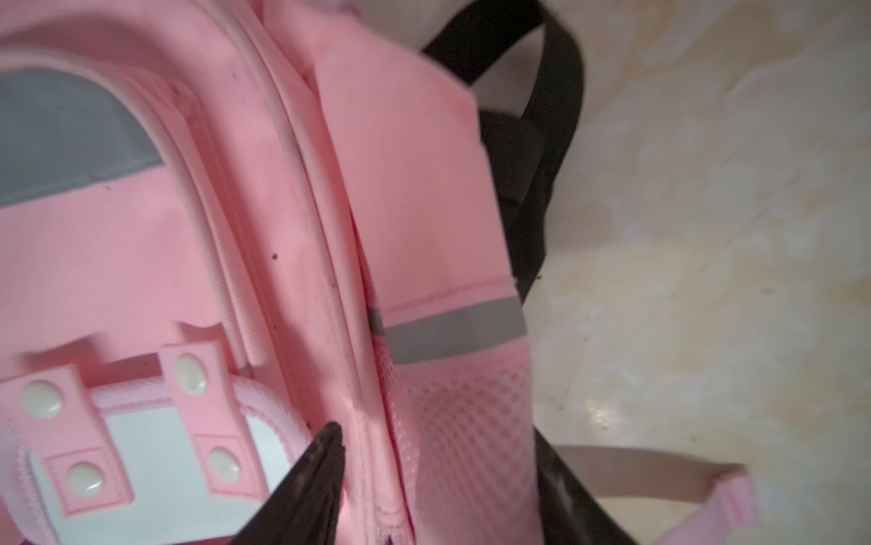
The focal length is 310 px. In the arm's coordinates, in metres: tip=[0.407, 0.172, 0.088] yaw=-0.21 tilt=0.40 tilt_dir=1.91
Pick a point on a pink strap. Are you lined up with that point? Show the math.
Pink strap: pixel (192, 364)
Where the gripper would land: (458, 348)
Gap right in the picture ≈ -0.080 m
Gap up in the picture ≈ 0.018 m, after correcting for the viewing angle (in raw pixels, the point is below the landing spot)
Picture right, in the arm's axes = (cos(yaw), sin(yaw)) = (cos(-0.21), sin(-0.21)) = (0.978, -0.208)
Picture up, in the arm's axes = (-sin(yaw), cos(yaw)) = (0.208, 0.978)
Move = gap right × picture right + gap up × picture up = -0.080 × (0.978, -0.208) + 0.018 × (0.208, 0.978) = (-0.074, 0.034) m
New position = tip + move = (0.407, 0.172) + (-0.074, 0.034) = (0.333, 0.206) m
Length of the move = √((-0.074)² + 0.034²) = 0.081 m
Lined up (within 0.02 m)? 0.081 ≥ 0.02, so no
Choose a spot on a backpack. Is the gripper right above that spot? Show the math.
Backpack: pixel (255, 262)
Where the gripper would land: (458, 348)
Gap right in the picture ≈ -0.061 m
Gap up in the picture ≈ 0.049 m
Picture right, in the arm's axes = (cos(yaw), sin(yaw)) = (cos(-0.21), sin(-0.21)) = (0.978, -0.208)
Picture up, in the arm's axes = (-sin(yaw), cos(yaw)) = (0.208, 0.978)
Move = gap right × picture right + gap up × picture up = -0.061 × (0.978, -0.208) + 0.049 × (0.208, 0.978) = (-0.049, 0.061) m
New position = tip + move = (0.407, 0.172) + (-0.049, 0.061) = (0.358, 0.233) m
Length of the move = √((-0.049)² + 0.061²) = 0.078 m
Lined up (within 0.02 m)? 0.078 ≥ 0.02, so no
